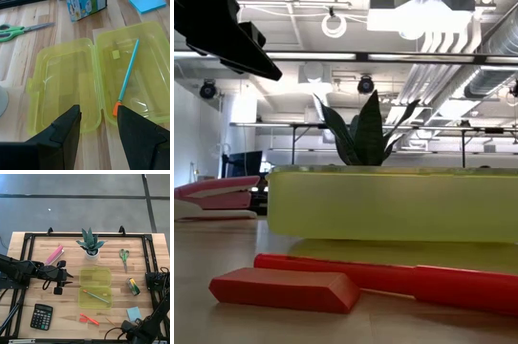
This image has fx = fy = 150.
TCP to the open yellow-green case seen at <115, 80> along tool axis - 8.1 inches
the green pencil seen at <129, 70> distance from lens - 12.4 inches
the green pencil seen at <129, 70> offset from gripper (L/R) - 2.9 inches right
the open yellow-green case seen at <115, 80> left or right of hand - right
